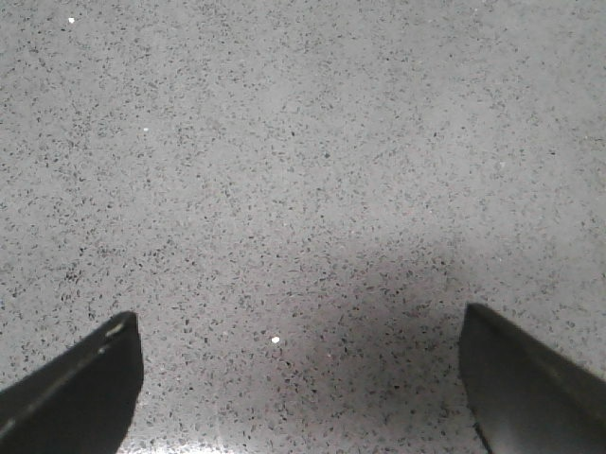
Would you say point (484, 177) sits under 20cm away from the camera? No
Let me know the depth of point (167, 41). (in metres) I'd say 0.328m.
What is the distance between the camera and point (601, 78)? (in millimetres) The camera is 332mm from point (601, 78).
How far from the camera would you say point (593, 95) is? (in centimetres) It's roughly 32.7cm from the lens.
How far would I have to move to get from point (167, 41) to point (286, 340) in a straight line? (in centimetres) It's about 22.1cm.
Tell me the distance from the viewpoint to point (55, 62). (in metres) About 0.319m.
